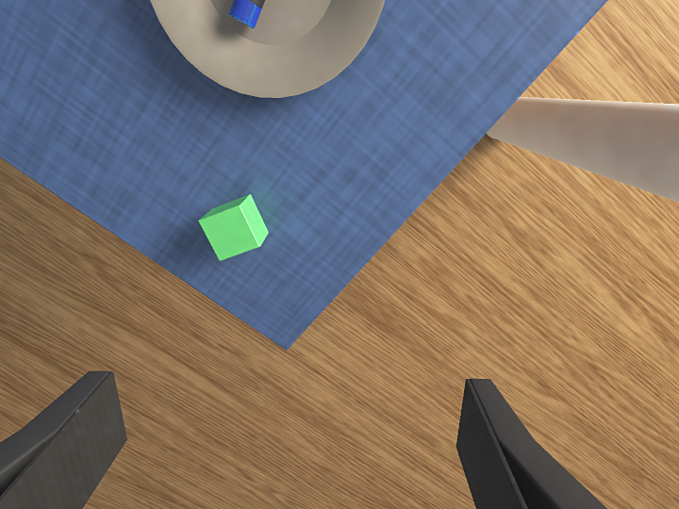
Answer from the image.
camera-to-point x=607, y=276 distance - 40.9 inches
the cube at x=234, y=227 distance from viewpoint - 12.3 inches
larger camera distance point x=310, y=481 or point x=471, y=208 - point x=310, y=481
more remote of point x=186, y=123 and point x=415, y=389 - point x=415, y=389
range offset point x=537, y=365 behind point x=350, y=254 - 31.0 inches
